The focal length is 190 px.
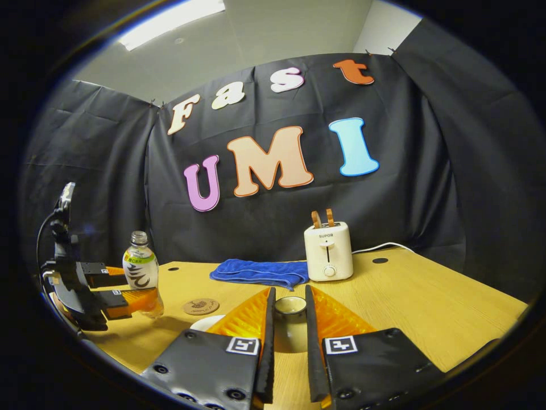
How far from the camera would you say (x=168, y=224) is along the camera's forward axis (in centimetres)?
101.0

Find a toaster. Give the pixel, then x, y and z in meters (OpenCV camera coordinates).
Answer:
[328,250], at (0.147, 0.140, 0.458)

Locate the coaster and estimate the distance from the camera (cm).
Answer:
(201,306), 36.8 cm

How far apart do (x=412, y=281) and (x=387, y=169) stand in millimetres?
528

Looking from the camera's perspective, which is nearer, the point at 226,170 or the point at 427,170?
the point at 427,170

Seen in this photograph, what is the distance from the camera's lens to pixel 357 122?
745 mm

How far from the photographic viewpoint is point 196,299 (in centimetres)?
40.9

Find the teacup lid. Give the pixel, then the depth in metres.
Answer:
[290,307], 0.111 metres

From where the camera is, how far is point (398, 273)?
0.39 meters

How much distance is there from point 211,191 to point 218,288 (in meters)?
0.60

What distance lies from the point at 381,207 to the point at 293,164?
1.477 feet

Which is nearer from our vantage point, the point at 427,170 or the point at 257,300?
the point at 257,300

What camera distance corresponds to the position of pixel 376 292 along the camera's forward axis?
12.71 inches

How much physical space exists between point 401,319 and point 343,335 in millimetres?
270

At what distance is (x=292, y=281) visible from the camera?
1.550ft

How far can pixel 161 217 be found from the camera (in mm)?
1028

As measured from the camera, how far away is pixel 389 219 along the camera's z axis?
62.5cm

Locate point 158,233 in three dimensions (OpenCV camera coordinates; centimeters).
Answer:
(-76.7, 20.6, 102.4)

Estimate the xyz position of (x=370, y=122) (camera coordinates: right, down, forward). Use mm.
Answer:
(466, -468, 717)
